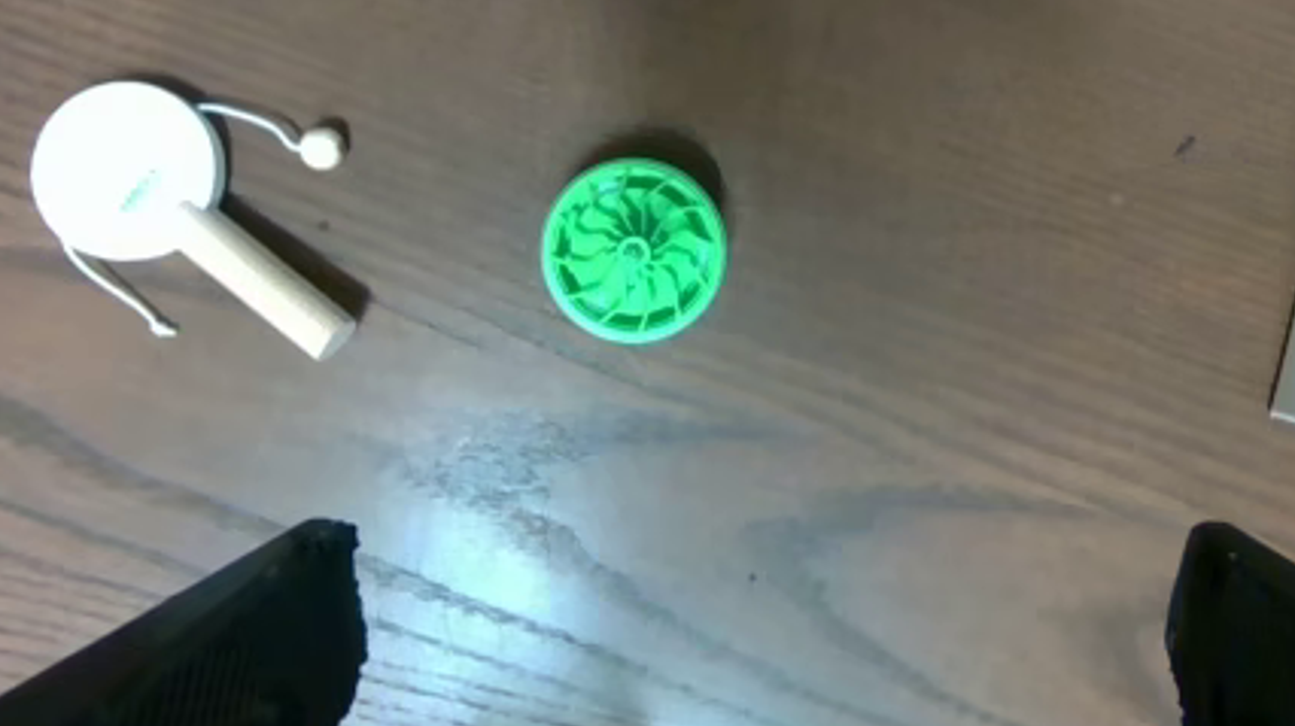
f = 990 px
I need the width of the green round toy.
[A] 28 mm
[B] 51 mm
B
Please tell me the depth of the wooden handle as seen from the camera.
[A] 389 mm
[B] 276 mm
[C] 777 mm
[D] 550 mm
B
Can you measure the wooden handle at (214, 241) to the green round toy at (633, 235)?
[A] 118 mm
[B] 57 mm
A
